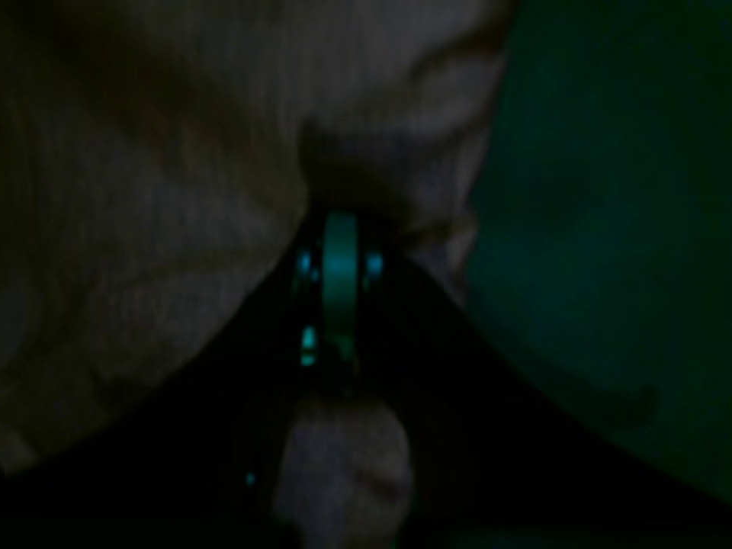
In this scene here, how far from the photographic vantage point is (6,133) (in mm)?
134

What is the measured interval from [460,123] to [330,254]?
5.1 centimetres

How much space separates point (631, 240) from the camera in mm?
113

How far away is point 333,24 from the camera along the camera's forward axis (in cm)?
10.3

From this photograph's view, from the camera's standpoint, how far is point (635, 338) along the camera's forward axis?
0.405ft

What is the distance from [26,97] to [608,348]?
0.648 ft

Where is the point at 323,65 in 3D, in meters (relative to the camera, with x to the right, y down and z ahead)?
(-0.011, -0.054, 0.107)

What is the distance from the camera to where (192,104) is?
0.390 feet

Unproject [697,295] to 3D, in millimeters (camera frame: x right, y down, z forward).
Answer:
(89, 6, 116)

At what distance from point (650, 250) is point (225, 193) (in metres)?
0.120

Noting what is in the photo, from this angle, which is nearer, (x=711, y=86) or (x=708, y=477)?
(x=711, y=86)

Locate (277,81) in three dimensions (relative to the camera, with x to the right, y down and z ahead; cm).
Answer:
(-2.4, -5.2, 11.1)

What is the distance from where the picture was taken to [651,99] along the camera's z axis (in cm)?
10.1

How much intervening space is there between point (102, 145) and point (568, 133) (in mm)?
136

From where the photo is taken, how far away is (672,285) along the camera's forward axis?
0.380ft

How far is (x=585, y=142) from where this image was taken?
10.6 centimetres

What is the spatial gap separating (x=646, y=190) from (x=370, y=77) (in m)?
0.075

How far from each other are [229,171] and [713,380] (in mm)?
154

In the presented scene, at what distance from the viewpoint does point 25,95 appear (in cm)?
12.9

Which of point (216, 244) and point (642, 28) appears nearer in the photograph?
point (642, 28)
